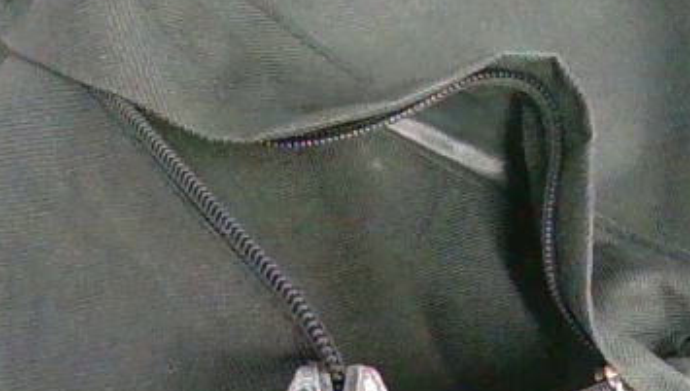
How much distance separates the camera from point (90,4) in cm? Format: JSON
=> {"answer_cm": 21.3}
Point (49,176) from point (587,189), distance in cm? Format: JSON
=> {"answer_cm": 13.1}
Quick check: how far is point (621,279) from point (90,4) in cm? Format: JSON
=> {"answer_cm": 15.6}
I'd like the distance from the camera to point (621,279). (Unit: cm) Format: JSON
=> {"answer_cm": 22.9}
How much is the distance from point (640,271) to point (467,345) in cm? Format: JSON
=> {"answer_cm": 5.2}
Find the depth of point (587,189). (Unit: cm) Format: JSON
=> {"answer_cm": 20.4}
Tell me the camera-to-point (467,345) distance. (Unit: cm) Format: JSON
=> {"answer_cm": 22.7}
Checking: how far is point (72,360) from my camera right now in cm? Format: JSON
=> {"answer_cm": 20.2}
